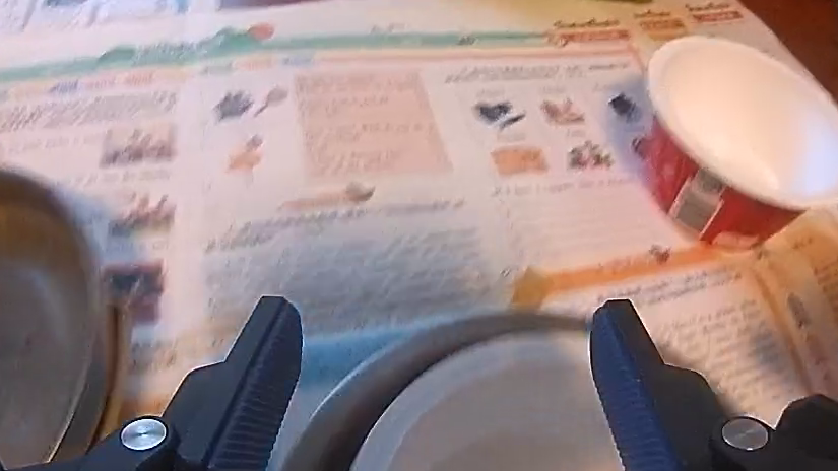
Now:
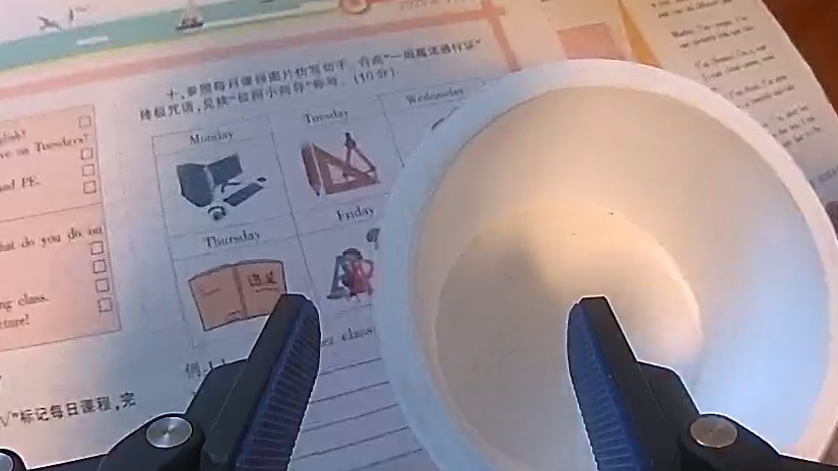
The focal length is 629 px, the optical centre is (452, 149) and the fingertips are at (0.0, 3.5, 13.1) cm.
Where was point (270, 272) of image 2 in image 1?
[535, 153]
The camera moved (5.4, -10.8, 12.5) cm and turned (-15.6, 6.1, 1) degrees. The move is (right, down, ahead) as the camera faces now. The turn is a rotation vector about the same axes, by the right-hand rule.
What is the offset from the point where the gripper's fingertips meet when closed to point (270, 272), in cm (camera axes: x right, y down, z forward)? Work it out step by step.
Match in image 1: (535, 153)
Lens distortion: small
Without the rotation = (535, 153) rotated by (15.6, -6.1, -1) degrees = (467, -23)
Disparity in y = -23 - 272 = -295 px
Pixels from centre = -23 - 149 = -172 px
Depth = (focal length * move down - pixels from centre * move ahead) / disparity = (629 * (-10.8) - (-172) * 12.5) / (-295) = (-6793.2 - (-2150)) / (-295) = -4643.2 / (-295) = 15.7 cm
Right of the camera ≈ -4.7 cm
Down from the camera ≈ 3.2 cm
From the fingertips = (right, down, depth) - fingertips = (-4.7, 3.2, 15.7) - (0.0, 3.5, 13.1) = (-4.7, -0.3, 2.6) cm
Between the fingers? no
